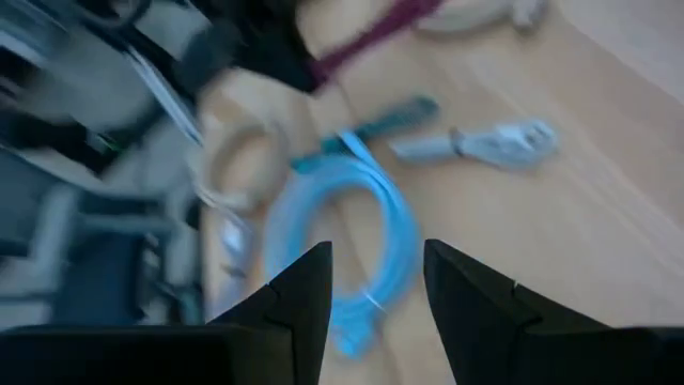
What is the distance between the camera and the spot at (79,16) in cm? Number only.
45.4
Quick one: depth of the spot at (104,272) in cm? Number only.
111.5
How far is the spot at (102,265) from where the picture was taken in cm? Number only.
114.2
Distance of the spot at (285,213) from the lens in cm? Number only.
32.5
